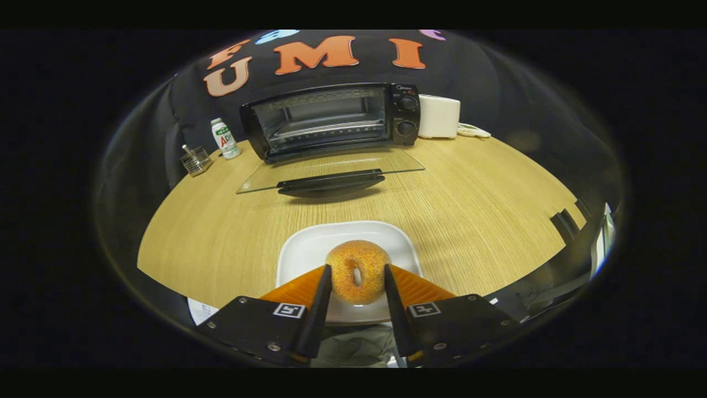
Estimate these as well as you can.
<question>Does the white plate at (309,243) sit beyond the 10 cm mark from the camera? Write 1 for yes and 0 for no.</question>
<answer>1</answer>
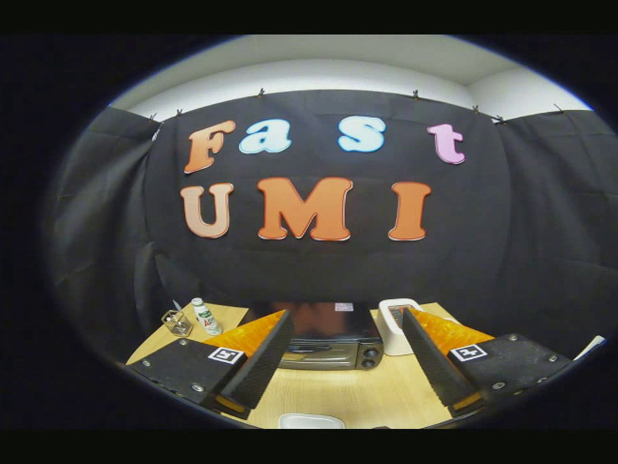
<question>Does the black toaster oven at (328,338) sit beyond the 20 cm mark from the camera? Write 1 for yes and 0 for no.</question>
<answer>1</answer>
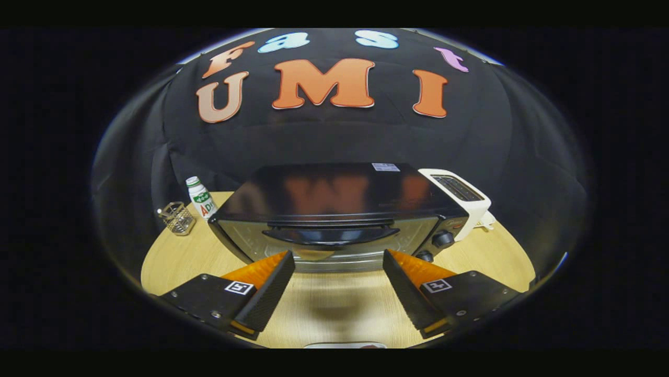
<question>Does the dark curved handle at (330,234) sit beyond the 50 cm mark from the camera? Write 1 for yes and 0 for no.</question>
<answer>0</answer>
